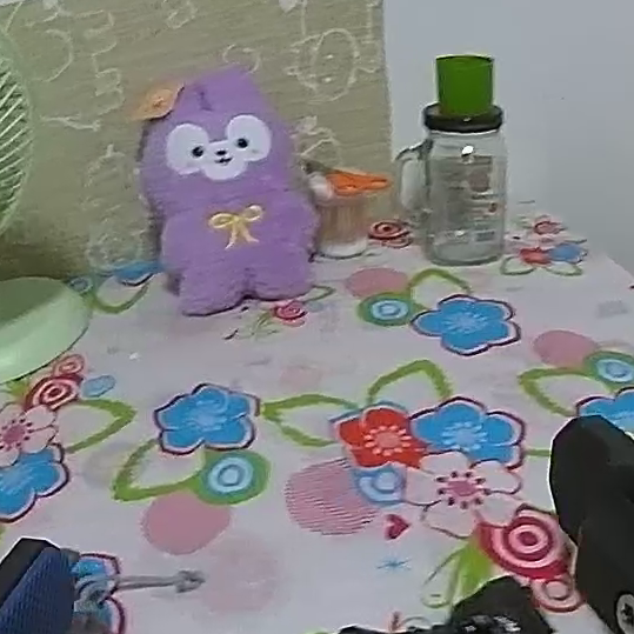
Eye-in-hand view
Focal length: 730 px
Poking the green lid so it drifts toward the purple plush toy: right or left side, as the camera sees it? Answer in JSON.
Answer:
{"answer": "right"}
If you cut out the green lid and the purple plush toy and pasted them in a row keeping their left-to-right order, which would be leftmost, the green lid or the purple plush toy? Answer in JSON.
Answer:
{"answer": "the purple plush toy"}
